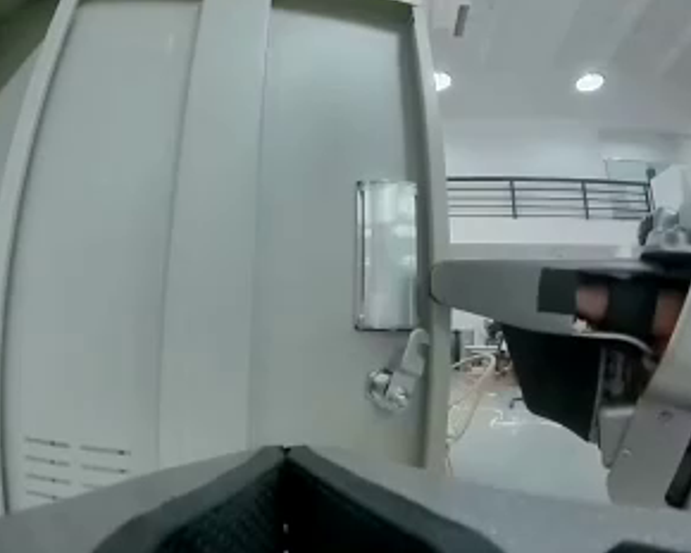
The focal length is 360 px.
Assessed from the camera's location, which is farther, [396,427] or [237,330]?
[396,427]

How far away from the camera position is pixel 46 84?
0.15m

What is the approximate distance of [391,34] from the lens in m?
0.24

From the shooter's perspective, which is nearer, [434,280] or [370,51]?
[434,280]

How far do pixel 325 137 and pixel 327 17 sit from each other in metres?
0.10

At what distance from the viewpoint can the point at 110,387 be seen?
15.8cm

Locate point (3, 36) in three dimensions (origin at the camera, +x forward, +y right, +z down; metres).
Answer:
(0.190, -0.286, -0.215)

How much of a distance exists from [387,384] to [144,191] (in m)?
0.17

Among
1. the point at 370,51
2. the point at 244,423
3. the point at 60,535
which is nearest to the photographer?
the point at 60,535

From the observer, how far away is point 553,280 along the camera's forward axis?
148 millimetres

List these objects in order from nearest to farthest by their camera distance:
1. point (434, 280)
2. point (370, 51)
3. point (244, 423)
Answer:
point (244, 423)
point (434, 280)
point (370, 51)

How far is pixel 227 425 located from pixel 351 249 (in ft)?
0.38

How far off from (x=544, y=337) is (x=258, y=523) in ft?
0.58

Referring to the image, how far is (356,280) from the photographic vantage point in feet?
0.67

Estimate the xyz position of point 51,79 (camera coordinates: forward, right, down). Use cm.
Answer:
(15.9, -17.7, -12.5)

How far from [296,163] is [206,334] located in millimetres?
111

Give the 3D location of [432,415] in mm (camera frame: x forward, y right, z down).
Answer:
(200, 51, 79)

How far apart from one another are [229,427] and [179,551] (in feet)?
0.37

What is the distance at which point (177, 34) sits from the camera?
189 millimetres

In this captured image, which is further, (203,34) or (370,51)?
(370,51)

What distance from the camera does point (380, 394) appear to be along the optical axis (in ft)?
0.65

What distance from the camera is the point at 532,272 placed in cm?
15.4

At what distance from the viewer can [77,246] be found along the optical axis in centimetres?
16.1
